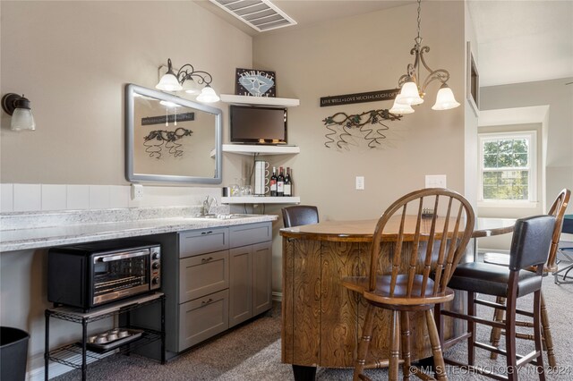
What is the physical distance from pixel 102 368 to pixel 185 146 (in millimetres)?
1741

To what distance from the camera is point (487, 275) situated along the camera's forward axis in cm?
197

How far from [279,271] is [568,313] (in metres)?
2.68

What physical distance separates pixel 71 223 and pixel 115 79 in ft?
3.41

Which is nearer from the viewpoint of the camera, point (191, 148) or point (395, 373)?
point (395, 373)

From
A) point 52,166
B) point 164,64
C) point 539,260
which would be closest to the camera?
point 539,260

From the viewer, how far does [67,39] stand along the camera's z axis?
2352 mm

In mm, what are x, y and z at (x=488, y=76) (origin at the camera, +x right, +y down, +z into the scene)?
(2950, -1668, 5578)

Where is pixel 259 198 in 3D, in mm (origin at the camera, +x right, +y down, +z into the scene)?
(-264, 82, 3691)

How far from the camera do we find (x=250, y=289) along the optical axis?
3.06m

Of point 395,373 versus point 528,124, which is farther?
point 528,124

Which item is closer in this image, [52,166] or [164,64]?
[52,166]

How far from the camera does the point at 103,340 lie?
2264 millimetres

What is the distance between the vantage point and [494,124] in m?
6.92

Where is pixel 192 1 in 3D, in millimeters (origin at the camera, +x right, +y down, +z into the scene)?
(-820, -1643, 3312)

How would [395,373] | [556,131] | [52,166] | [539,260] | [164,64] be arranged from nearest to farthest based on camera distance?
[395,373], [539,260], [52,166], [164,64], [556,131]

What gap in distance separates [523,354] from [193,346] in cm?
220

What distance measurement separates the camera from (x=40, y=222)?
7.10 feet

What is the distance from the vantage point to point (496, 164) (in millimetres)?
6938

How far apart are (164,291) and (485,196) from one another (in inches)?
251

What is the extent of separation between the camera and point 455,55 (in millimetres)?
3213

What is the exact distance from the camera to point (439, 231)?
6.41ft

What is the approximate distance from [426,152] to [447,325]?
1538 millimetres
